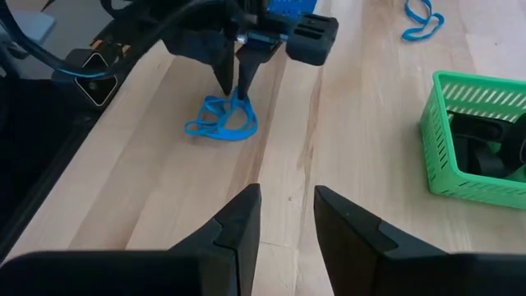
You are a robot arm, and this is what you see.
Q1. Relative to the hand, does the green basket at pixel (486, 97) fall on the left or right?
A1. Right.

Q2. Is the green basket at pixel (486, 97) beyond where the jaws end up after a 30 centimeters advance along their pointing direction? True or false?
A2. False.

